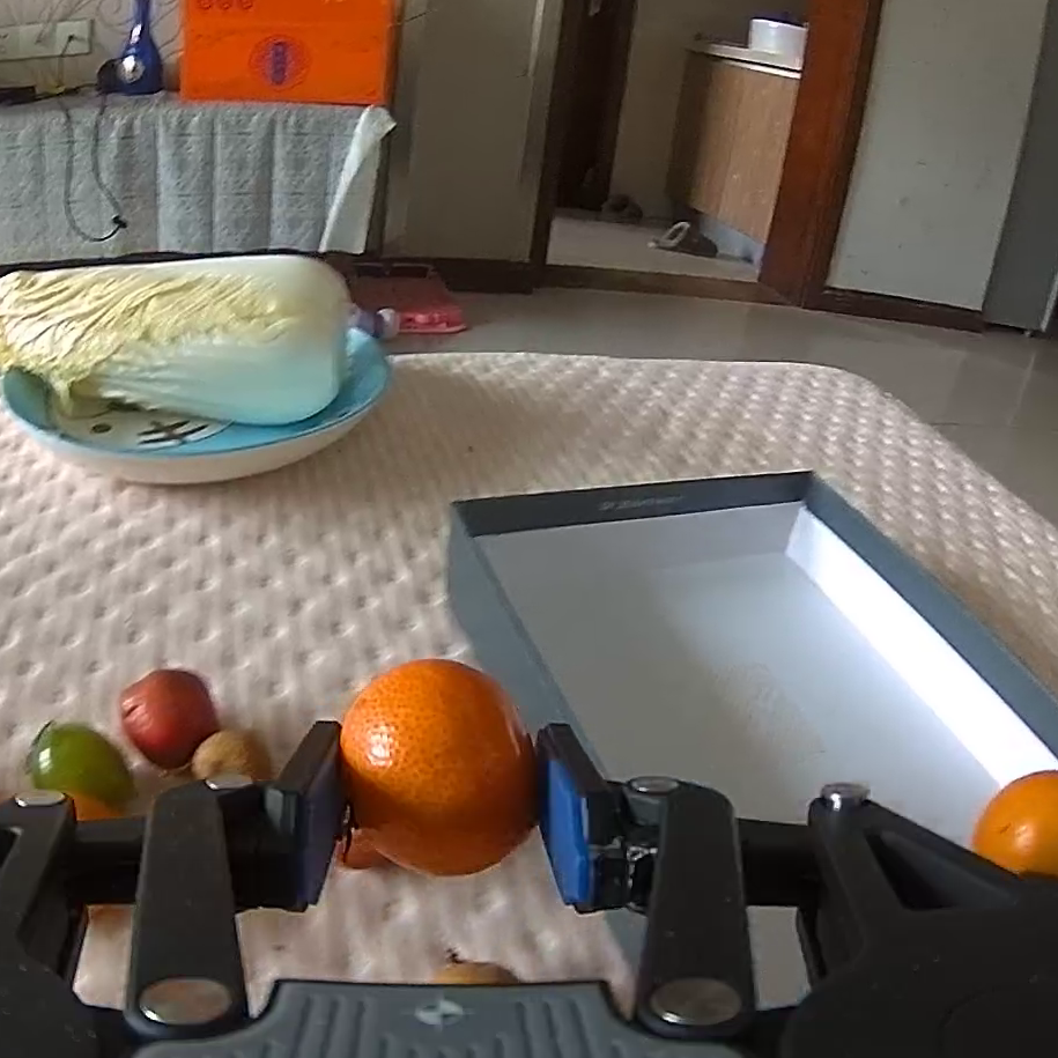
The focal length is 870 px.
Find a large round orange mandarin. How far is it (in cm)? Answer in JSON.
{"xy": [441, 781], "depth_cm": 13.1}
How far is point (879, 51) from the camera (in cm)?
204.7
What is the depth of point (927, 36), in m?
2.037
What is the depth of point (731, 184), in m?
2.960
